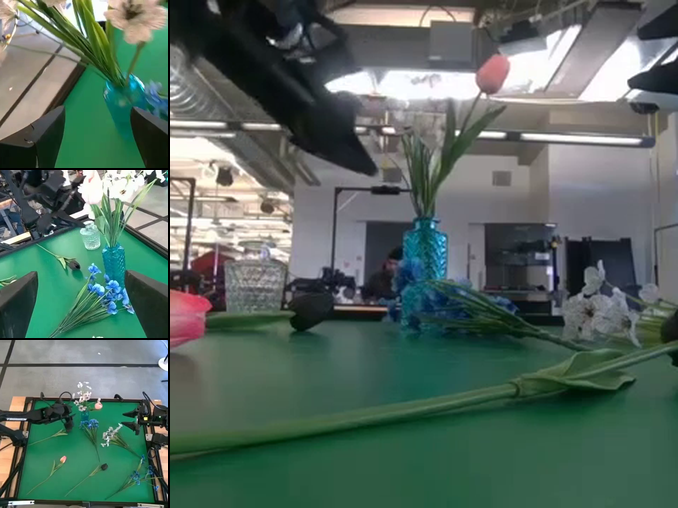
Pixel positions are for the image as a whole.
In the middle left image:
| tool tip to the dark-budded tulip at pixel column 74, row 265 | 414 mm. |
